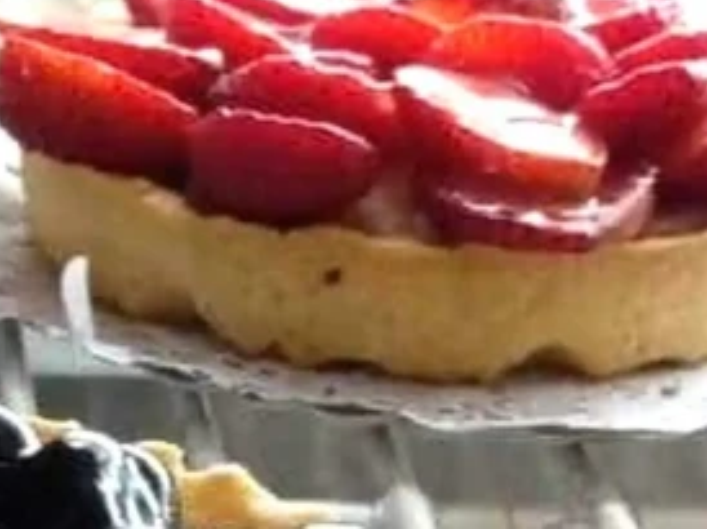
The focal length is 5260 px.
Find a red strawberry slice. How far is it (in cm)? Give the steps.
Location: (540, 220)
Edges: (424, 212), (654, 210)
Apparent size = √((654 - 424)² + (212 - 210)²) = 230 px
Actual size ≈ 3.1 cm
Depth = focal length × actual size / apparent size = 5260 × 3.1 / 230 = 70.9 cm
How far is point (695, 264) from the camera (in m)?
0.71
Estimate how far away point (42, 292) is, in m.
0.73
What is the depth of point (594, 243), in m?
0.70
